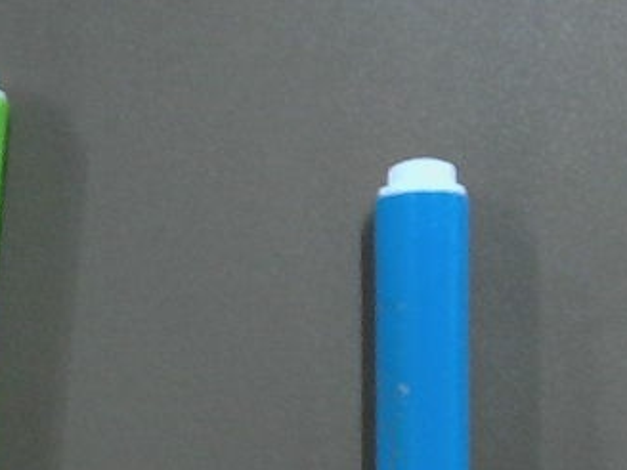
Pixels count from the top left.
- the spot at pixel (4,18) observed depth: 15.8 centimeters.
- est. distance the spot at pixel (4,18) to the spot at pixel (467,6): 8.0 centimeters.
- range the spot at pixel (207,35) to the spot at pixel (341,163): 3.2 centimeters.
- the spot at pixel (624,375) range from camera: 14.7 centimeters.
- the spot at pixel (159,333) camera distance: 15.1 centimeters.
